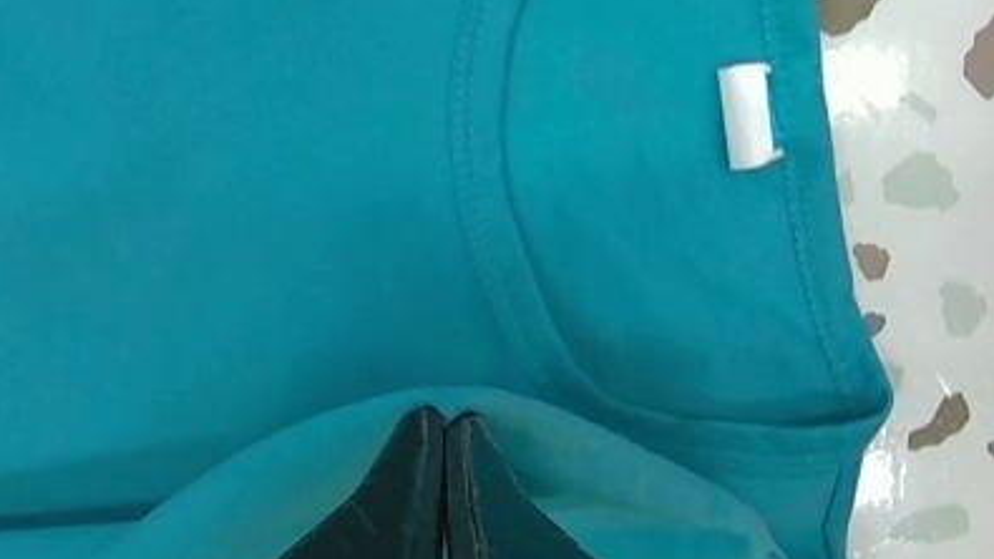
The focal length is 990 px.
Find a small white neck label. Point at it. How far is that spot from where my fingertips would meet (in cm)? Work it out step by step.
Where the fingertips would meet: pixel (443, 437), depth ≈ 14.9 cm
Small white neck label: pixel (743, 86), depth ≈ 25.2 cm
Forward = object depth - fingertip depth = 25.2 - 14.9 = 10.3 cm
Right of the fingertips ≈ 7.5 cm
Down from the fingertips ≈ -7.7 cm
Straight-line distance = sqrt(forward^2 + right^2 + down^2) = sqrt(10.3^2 + 7.5^2 + (-7.7)^2) = 14.9 cm
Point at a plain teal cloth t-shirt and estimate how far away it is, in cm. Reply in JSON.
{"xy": [157, 94], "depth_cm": 26.0}
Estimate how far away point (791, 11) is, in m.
0.250
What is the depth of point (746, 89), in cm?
25.2
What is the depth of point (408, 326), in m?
0.265
